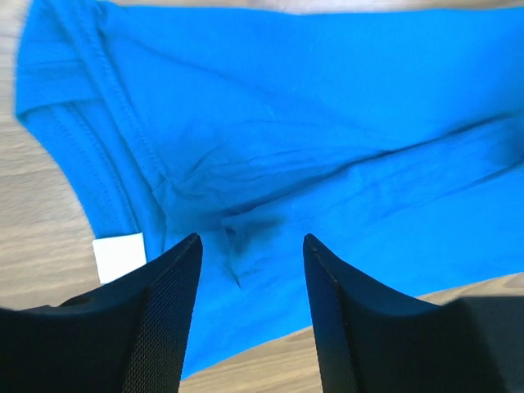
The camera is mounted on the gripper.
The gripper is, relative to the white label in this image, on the right.
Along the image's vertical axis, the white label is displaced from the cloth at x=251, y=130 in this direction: down.
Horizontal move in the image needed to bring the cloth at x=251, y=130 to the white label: left.
